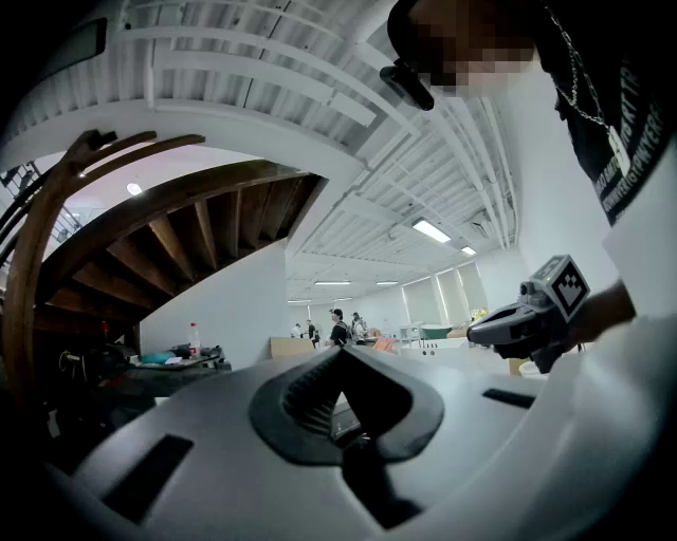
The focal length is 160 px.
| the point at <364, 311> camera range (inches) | 293.9 |
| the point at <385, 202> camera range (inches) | 79.3 |
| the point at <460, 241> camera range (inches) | 144.1 |
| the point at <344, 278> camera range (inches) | 206.8 |
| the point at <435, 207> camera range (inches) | 84.5 |
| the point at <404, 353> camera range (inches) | 138.3 |
